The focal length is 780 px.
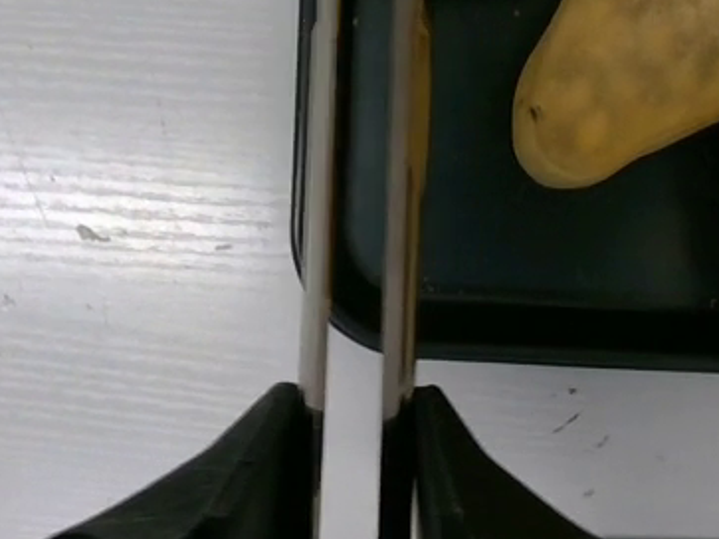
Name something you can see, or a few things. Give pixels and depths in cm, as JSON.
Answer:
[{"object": "black tray", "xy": [567, 318], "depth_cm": 25.3}]

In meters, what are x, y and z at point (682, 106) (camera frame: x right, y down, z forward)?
(0.089, -0.045, 0.212)

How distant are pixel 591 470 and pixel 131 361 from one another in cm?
16.2

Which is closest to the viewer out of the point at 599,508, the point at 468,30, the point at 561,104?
the point at 561,104

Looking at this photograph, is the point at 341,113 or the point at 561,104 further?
the point at 341,113

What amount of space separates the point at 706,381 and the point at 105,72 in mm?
224

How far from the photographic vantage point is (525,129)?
21.6cm

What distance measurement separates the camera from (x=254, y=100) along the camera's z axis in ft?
0.823

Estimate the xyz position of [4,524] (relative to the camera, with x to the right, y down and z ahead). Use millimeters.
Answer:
(-123, 88, 269)

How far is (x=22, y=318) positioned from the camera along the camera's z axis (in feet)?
0.853

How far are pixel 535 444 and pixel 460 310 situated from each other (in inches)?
2.20

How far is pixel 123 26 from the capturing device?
0.815ft

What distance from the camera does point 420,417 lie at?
12.3 cm

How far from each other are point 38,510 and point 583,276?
203 mm

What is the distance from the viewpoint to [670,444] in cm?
26.5

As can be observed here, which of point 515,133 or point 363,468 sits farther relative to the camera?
point 363,468

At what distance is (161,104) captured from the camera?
0.824 ft

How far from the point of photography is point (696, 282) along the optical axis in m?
0.257
